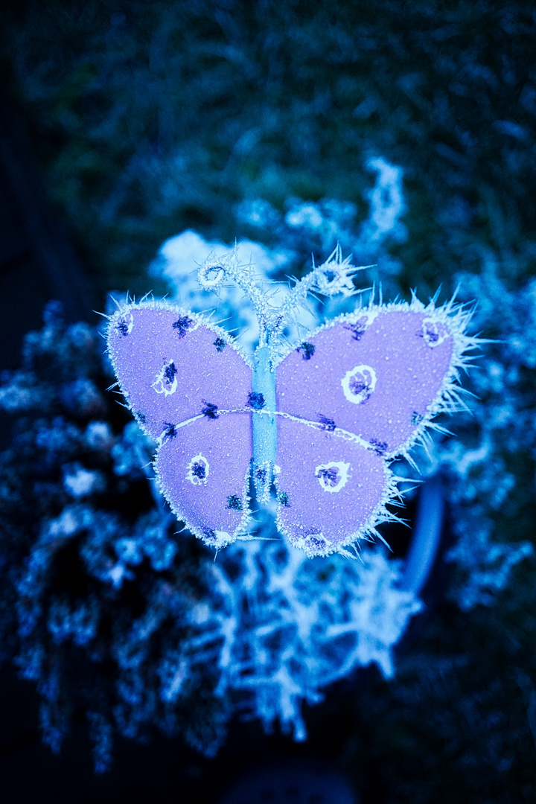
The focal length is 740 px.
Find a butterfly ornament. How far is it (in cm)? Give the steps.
Location: (286, 404)
Edge pixels: (135, 414), (457, 394)
Size in pixels = sqrt((457 - 135)**2 + (414 - 394)**2) = 323 px
Real size ~ 7.5 cm
Depth = focal length * real size / size in pixels = 740 * 7.5 / 323 = 17.2 cm
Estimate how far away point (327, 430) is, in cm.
17.0
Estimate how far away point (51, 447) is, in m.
0.226
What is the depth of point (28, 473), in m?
0.234
